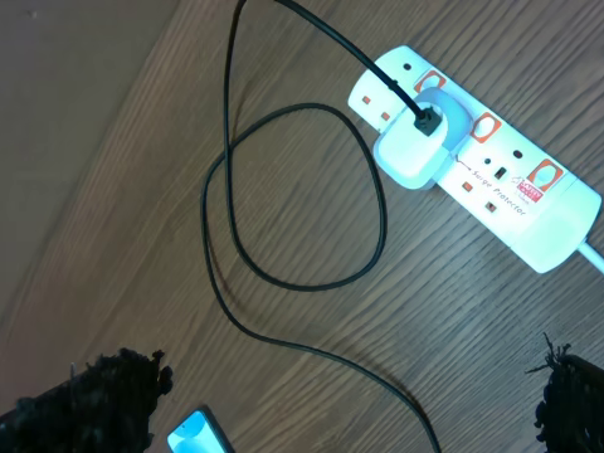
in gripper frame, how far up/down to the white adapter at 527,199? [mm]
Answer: down: 29mm
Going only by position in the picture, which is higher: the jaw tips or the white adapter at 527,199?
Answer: the white adapter at 527,199
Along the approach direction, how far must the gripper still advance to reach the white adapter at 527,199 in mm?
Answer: 191mm
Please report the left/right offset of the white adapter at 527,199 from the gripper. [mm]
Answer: right: 117mm
